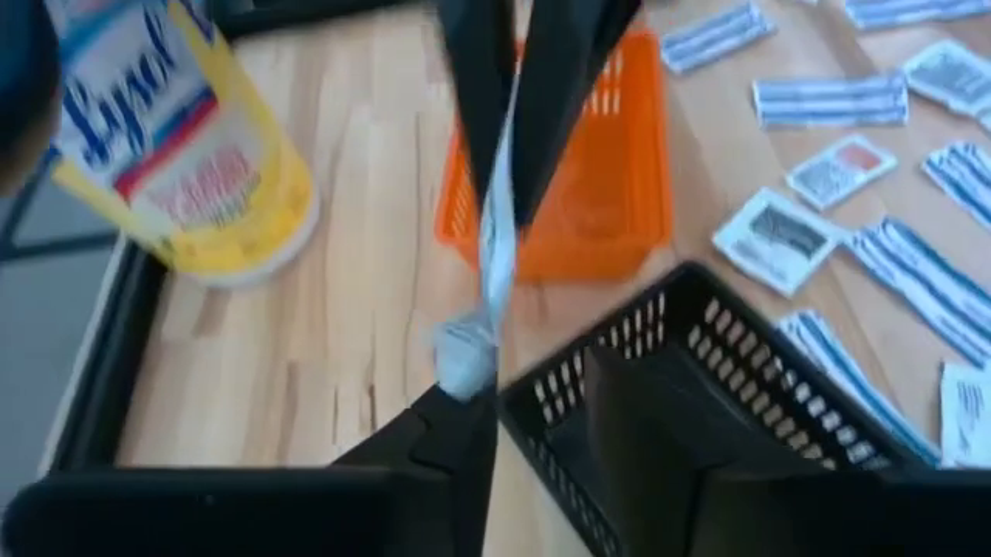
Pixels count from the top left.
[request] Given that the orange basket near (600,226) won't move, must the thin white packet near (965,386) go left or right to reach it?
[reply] Left.
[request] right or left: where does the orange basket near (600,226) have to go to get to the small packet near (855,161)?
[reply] Right.
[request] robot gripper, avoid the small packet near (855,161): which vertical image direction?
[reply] Down.
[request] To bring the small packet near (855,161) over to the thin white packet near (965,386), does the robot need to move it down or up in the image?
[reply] Down.
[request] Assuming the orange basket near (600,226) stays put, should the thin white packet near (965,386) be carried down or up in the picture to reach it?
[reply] Up.
